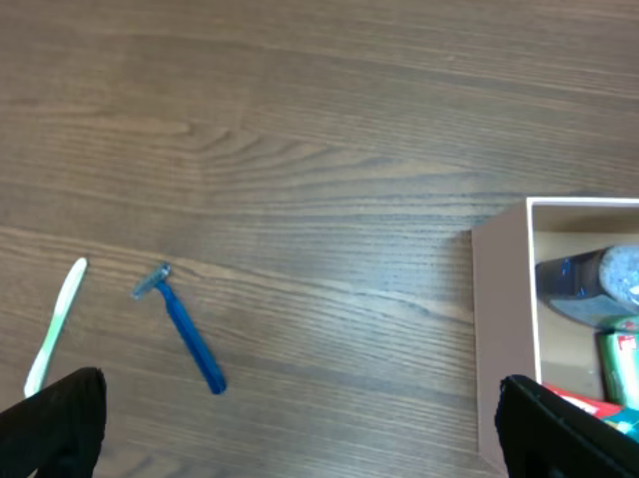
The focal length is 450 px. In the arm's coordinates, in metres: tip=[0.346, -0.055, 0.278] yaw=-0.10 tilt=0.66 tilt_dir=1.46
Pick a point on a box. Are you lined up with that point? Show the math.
Box: pixel (533, 343)
Going straight down, the gripper lands at: (301, 343)
Gap right in the image ≈ 0.139 m
Gap up in the image ≈ 0.004 m
Image right, in the arm's axes = (cos(yaw), sin(yaw)) = (cos(-0.10), sin(-0.10)) = (0.995, -0.100)
Image up, in the arm's axes = (-sin(yaw), cos(yaw)) = (0.100, 0.995)
Move = gap right * image right + gap up * image up = 0.139 * (0.995, -0.100) + 0.004 * (0.100, 0.995) = (0.139, -0.010) m
Goal = tip + move = (0.346, -0.055) + (0.139, -0.010) = (0.485, -0.065) m
Distance to move = sqrt(0.139^2 + (-0.010)^2) = 0.139 m
Lined up (within 0.02 m)? 0.139 >= 0.02, so no
